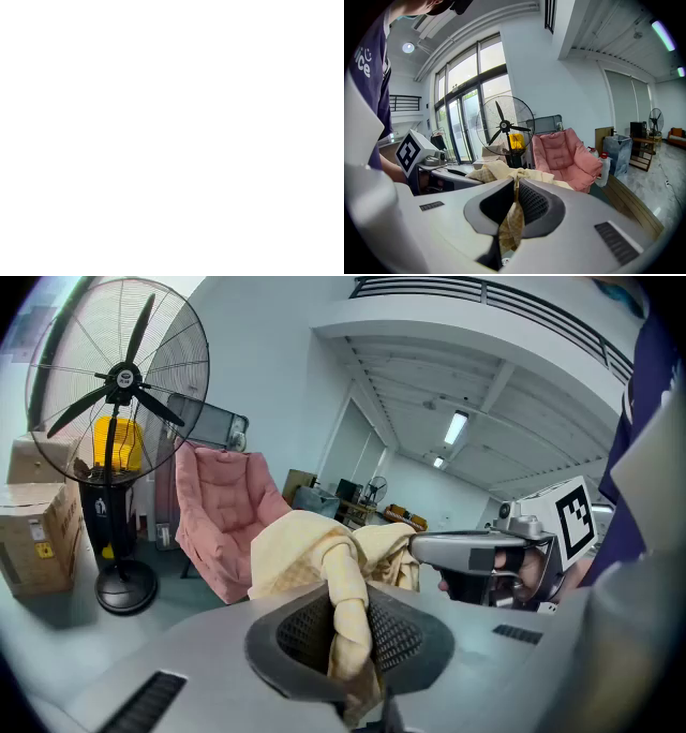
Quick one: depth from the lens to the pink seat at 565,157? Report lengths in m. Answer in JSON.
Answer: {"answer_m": 0.98}
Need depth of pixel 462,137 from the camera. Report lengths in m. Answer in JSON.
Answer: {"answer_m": 2.47}
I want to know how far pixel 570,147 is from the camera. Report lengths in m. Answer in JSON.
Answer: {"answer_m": 1.00}
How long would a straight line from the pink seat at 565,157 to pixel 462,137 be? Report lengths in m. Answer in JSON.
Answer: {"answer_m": 2.93}
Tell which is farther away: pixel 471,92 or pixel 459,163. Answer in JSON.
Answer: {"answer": "pixel 459,163"}
